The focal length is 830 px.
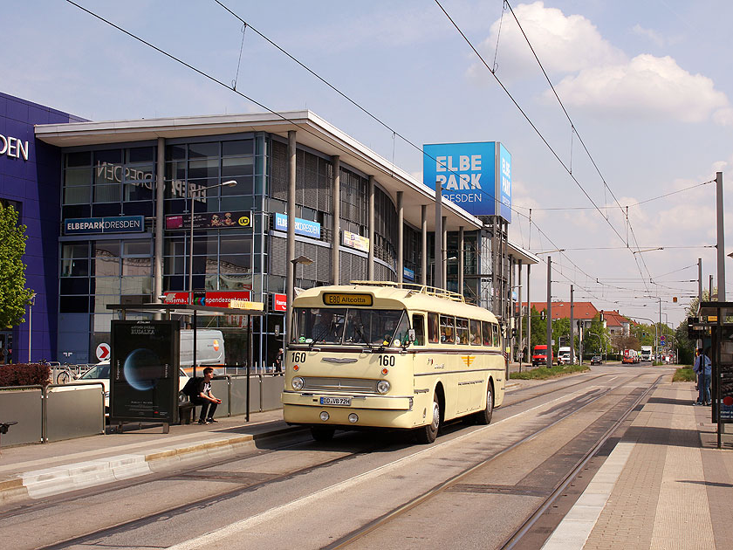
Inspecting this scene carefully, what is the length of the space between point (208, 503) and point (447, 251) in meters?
67.1

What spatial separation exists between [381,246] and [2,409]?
137 ft

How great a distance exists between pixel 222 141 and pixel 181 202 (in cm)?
389

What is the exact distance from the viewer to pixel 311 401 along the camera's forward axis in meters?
15.2

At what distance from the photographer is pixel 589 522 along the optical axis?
8606 millimetres

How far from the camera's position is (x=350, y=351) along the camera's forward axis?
49.6 feet

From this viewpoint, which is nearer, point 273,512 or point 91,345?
point 273,512

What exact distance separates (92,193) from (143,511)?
39.0 meters

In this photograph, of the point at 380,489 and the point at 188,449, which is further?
the point at 188,449

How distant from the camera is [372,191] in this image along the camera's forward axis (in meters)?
50.8

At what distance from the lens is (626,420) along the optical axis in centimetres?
2263

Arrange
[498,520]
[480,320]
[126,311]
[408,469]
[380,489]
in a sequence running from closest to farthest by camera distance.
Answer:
[498,520] < [380,489] < [408,469] < [126,311] < [480,320]

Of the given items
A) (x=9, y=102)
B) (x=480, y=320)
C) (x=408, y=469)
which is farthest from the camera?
(x=9, y=102)

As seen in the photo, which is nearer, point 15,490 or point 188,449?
point 15,490

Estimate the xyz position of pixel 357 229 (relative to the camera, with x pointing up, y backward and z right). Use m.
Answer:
(2.72, -49.38, -0.54)

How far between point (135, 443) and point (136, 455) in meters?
1.89

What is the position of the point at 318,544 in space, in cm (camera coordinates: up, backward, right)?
(-247, -766, -44)

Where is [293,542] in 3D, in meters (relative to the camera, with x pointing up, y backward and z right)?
(-2.47, -7.70, -0.67)

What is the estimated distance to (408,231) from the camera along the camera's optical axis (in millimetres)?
70410

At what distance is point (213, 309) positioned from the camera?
57.9 ft

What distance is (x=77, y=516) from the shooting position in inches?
357

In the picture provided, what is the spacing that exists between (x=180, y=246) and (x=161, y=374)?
28.1 m

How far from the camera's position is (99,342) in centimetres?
4487
